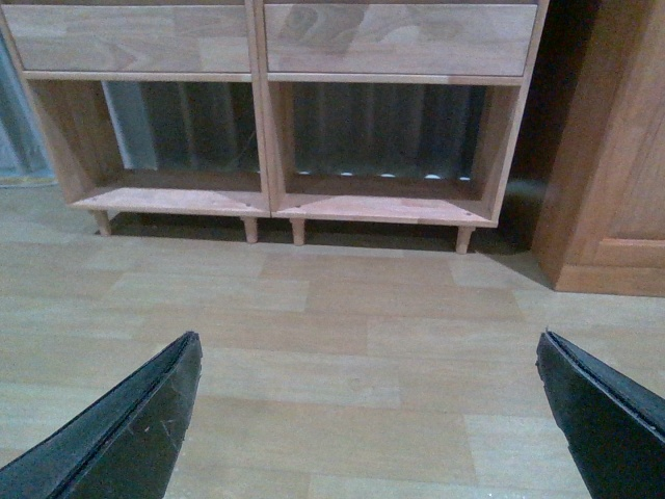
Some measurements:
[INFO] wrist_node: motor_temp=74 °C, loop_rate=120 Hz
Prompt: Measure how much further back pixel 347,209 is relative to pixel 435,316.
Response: 0.216 metres.

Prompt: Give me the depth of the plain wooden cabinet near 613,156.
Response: 0.825 metres.

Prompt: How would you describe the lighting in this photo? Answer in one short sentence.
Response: The lighting is fairly dim and soft, with darker shadows beneath the furniture.

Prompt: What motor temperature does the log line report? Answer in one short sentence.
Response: The log line reports a motor temperature of 74 °C.

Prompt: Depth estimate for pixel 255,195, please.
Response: 1.184 metres.

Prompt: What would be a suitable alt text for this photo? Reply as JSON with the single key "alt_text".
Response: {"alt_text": "Low view across a pale floor toward wooden shelving units on short legs, with dark gripper fingers at the lower left and right."}

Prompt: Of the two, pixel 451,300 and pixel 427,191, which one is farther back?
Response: Pixel 427,191.

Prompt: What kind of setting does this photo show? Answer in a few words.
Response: An indoor room with wooden furniture

